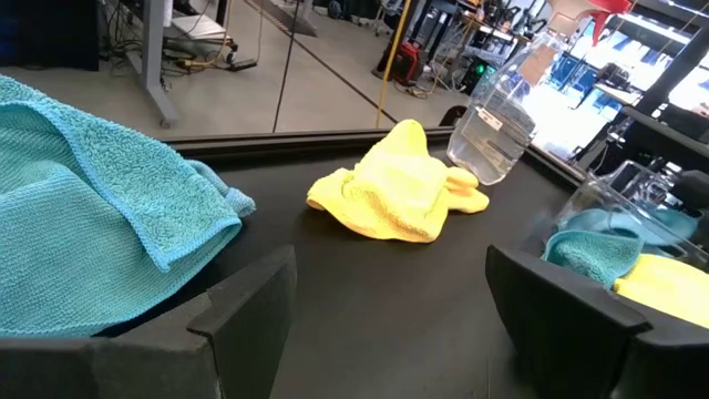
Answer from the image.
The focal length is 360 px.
Which should be considered farther from the gripper's fingertips, the blue towel at column 122, row 214 or the yellow towel at column 390, row 198? -> The yellow towel.
Sideways direction to move the gripper toward the cloth at column 599, row 254? -> Right.
hey, quick one: if someone slid the blue towel at column 122, row 214 over to the cloth at column 599, row 254, would it be getting closer to the camera or farther from it? -> Farther.
